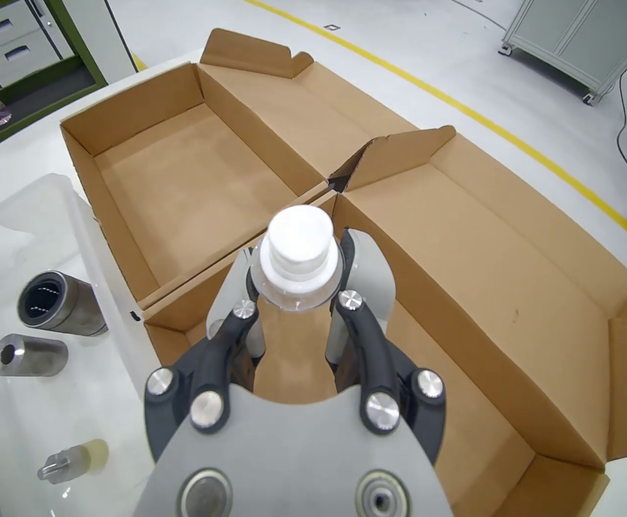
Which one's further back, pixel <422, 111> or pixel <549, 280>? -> It's pixel <422, 111>.
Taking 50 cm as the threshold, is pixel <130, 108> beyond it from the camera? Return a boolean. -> False
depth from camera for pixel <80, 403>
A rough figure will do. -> Somewhere near 22 cm.
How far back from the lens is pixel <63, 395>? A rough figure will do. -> It's about 22 cm away.
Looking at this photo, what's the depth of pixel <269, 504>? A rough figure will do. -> 4 cm from the camera.
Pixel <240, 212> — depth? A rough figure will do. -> I'd estimate 31 cm.
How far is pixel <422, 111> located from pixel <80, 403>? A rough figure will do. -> About 186 cm, straight-line.
